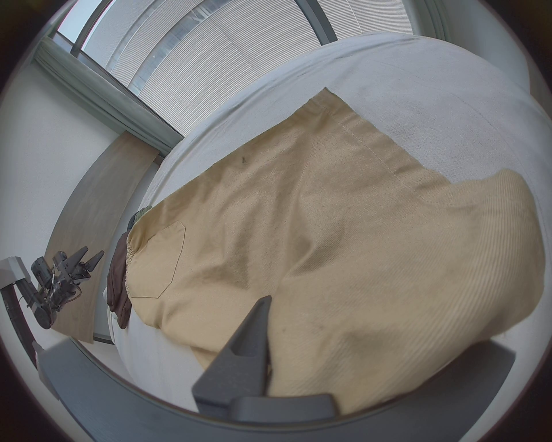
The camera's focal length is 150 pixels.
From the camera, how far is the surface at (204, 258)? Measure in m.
0.145 m
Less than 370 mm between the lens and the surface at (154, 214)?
yes
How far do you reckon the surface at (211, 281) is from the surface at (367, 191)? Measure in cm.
14.8 cm
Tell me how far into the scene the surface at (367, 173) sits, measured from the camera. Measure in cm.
9.1 cm
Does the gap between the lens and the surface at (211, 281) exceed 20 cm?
no
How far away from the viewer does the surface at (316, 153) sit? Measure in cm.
12.6 cm
